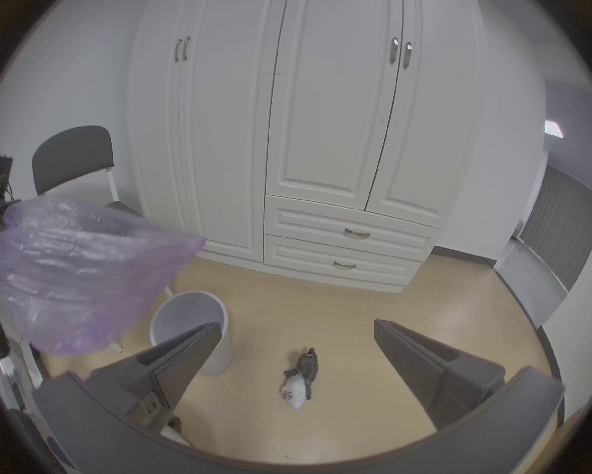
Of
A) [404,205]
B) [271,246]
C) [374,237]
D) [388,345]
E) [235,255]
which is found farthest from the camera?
[235,255]

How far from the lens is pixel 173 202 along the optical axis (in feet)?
2.385

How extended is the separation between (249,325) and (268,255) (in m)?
0.340

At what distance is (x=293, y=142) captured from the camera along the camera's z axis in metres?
0.536

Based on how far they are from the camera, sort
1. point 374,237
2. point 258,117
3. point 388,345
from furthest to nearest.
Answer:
point 374,237 → point 258,117 → point 388,345

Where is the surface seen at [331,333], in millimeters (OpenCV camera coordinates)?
(153, 407, 640)

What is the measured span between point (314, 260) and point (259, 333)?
0.411 m

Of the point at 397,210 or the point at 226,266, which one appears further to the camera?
the point at 226,266

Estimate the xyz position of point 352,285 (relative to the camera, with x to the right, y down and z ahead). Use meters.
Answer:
(0.308, 0.264, 0.861)

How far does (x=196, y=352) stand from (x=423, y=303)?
1.140 metres

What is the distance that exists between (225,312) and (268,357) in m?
0.273

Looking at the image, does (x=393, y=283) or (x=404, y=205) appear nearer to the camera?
(x=404, y=205)

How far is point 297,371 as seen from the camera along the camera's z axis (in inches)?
18.07

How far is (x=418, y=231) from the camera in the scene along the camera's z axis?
0.628 m

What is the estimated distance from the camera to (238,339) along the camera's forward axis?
0.568 meters

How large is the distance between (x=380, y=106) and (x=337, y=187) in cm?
32.3

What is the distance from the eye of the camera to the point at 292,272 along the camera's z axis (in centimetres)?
86.7

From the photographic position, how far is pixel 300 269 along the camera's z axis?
845mm

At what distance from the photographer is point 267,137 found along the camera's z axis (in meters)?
0.536

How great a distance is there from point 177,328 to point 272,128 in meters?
0.754

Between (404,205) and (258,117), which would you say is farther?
(404,205)

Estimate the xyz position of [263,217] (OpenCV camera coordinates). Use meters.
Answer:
(-0.137, -0.086, 0.707)

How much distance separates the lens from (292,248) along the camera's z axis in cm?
77.3
